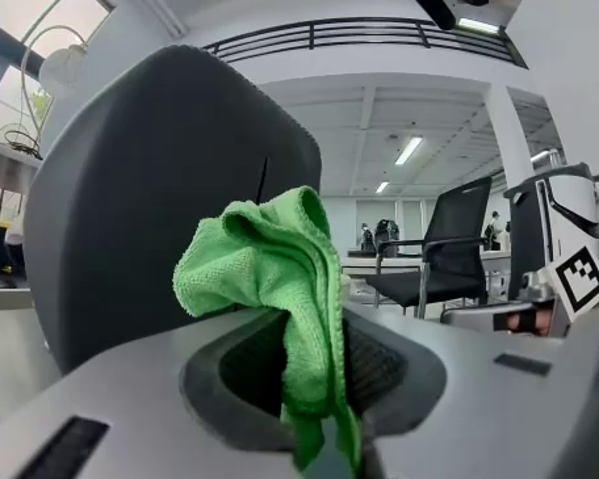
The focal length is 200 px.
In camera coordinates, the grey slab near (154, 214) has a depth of 14.6 centimetres.
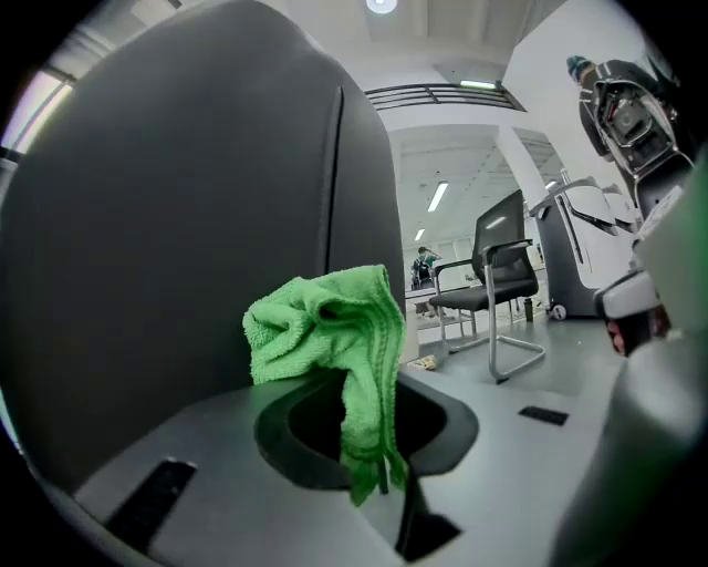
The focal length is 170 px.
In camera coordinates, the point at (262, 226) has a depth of 8.1 centimetres.
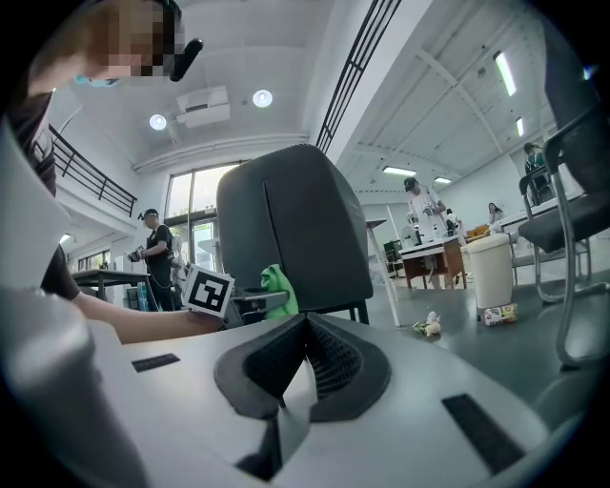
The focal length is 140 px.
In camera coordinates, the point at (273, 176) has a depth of 33.1 centimetres.
